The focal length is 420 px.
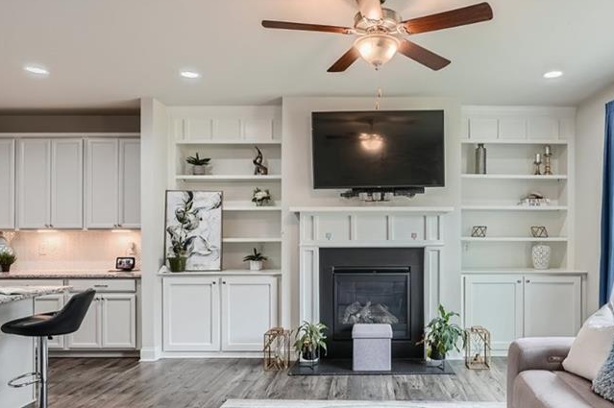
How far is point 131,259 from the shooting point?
199 inches

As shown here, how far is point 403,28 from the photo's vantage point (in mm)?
2262

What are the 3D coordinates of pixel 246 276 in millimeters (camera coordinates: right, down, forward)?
(-609, 785, 4500)

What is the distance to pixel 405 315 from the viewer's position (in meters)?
4.16

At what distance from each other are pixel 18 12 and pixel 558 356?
393 centimetres

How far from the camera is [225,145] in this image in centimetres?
505

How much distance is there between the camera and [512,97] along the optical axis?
4158mm

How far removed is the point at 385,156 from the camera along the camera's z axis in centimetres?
414

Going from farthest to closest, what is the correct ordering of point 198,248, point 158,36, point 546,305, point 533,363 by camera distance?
1. point 198,248
2. point 546,305
3. point 158,36
4. point 533,363

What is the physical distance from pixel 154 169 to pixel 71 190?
111 cm

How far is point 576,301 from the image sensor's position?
3942 mm

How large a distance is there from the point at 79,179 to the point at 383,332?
12.3ft

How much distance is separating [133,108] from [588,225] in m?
5.00

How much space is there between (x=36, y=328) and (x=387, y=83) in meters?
3.32

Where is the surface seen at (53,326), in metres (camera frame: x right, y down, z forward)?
(-1.59, 0.80, 2.87)

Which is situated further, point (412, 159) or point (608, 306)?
point (412, 159)

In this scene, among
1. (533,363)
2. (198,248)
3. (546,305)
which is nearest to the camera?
(533,363)

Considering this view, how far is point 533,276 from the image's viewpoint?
4.05m

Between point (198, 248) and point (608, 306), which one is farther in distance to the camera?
point (198, 248)

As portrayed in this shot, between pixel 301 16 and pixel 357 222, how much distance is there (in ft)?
6.70

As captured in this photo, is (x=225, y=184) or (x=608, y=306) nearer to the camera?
(x=608, y=306)

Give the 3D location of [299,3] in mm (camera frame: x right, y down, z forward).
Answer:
(-21, -1178, 2648)

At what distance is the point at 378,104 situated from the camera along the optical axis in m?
4.37
